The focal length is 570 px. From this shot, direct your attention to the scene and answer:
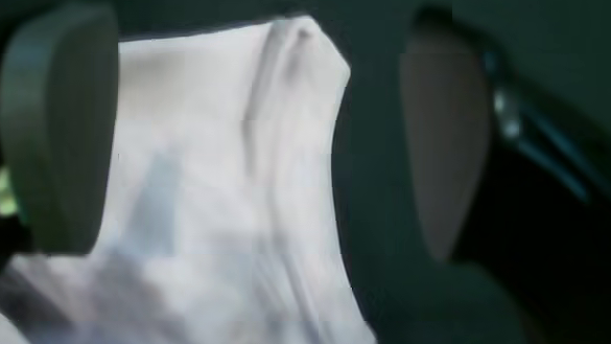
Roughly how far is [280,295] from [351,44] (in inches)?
4.90

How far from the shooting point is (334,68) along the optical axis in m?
0.257

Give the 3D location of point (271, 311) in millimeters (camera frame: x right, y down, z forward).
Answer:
(-17, 62, 270)

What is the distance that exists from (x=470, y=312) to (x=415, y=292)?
0.102 ft

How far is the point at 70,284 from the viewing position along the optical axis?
0.794 ft

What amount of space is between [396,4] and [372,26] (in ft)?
0.056

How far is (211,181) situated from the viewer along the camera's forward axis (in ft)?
0.852

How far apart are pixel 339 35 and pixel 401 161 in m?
0.070

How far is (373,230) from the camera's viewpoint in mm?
293

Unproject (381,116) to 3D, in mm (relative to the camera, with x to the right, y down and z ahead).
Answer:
(37, -28, 289)

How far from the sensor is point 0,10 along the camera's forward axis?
245mm

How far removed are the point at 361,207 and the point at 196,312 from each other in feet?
0.313

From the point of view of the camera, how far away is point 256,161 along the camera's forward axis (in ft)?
0.867

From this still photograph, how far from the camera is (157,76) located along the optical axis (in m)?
0.245

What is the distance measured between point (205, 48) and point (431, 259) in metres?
0.155

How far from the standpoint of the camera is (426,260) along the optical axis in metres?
0.302

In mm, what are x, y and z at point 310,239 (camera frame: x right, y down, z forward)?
(2, 31, 275)

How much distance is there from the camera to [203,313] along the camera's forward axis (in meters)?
0.245
